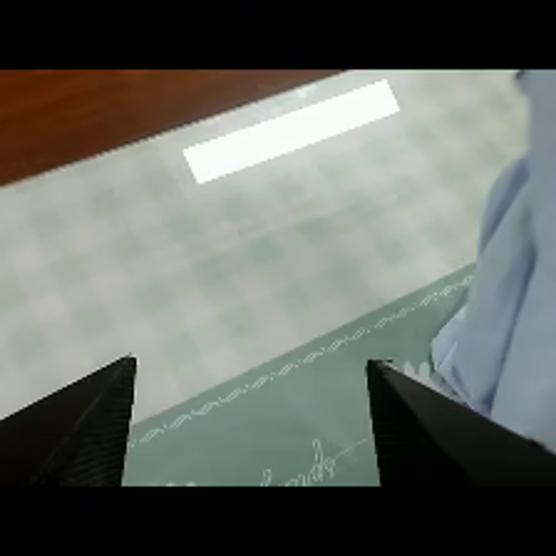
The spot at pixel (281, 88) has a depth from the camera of 35.8 inches.
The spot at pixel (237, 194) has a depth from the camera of 31.8 inches.
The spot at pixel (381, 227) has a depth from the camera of 31.7 inches.
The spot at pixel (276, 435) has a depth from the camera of 26.0 inches.
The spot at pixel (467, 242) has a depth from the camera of 31.8 inches.
